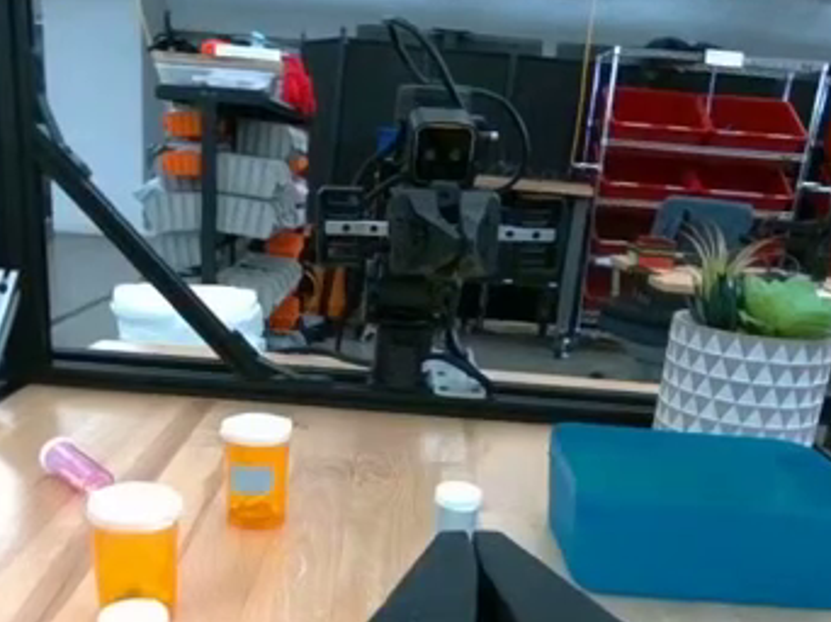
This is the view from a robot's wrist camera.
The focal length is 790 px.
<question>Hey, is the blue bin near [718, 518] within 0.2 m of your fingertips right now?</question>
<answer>No.</answer>
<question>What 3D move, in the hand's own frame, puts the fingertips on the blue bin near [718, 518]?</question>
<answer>Right: 0.173 m; down: 0.148 m; forward: 0.301 m.</answer>
